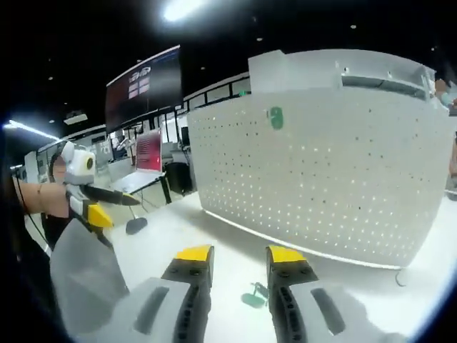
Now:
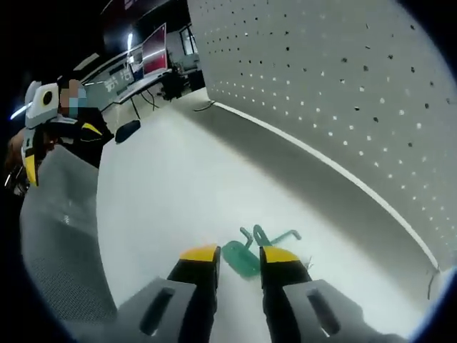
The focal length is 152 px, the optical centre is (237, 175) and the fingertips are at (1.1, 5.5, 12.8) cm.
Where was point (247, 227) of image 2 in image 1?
[253, 282]
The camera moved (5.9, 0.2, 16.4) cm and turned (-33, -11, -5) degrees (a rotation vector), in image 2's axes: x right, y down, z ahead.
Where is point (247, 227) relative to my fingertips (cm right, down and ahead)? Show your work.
Match in image 1: (253, 282)
Lens distortion: too large to triangulate
Depth by eye ≈ 16.1 cm
Right of the camera ≈ 1.0 cm
Down from the camera ≈ 5.8 cm
From the fingertips = (right, down, depth) − fingertips = (1.0, 5.8, 16.1) − (1.1, 5.5, 12.8) = (-0.1, 0.3, 3.3) cm
Is that point where the fingertips would close? no
